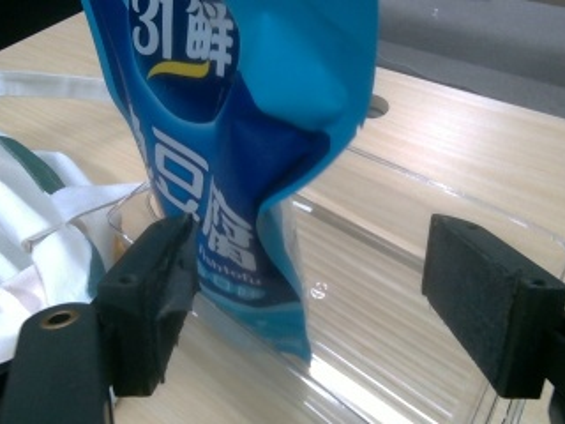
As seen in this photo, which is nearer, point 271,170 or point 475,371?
point 271,170

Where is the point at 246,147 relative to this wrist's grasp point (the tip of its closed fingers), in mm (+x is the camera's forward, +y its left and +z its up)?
(12, 18, 27)

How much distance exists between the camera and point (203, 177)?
6.51 inches

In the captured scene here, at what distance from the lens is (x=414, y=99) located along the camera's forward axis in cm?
45.3

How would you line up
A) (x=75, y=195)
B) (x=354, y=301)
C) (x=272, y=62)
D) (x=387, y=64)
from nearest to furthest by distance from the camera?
(x=272, y=62) → (x=75, y=195) → (x=354, y=301) → (x=387, y=64)

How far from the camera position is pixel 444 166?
0.383m

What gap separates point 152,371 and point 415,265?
281 mm

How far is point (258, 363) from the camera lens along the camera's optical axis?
272 millimetres

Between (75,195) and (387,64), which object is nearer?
(75,195)

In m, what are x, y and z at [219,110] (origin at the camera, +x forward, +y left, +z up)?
(0.139, 0.023, 0.037)

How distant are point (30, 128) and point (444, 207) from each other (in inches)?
18.52

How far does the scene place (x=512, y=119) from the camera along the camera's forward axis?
424mm

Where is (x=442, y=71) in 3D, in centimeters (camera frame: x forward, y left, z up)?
(159.8, -66.2, 58.3)

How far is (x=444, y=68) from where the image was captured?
161.7cm

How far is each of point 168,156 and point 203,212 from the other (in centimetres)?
3.2

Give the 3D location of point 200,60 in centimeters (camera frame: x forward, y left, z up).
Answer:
(14.0, 3.0, 5.6)

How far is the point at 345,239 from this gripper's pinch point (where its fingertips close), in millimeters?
228

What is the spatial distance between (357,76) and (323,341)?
0.225m

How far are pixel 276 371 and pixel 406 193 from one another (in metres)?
0.202

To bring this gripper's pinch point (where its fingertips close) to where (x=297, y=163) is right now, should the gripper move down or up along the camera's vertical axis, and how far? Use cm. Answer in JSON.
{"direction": "up", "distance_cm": 2.1}

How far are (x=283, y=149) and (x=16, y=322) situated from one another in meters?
0.218

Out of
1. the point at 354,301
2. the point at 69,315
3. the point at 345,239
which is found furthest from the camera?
the point at 345,239

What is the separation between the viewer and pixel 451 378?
26.2 centimetres

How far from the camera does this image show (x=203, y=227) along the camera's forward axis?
17.6cm

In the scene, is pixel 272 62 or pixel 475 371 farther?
pixel 475 371

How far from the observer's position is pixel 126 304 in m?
0.066

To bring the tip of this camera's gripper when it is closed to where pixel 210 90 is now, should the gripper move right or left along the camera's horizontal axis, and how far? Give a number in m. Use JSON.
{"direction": "left", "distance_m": 0.033}
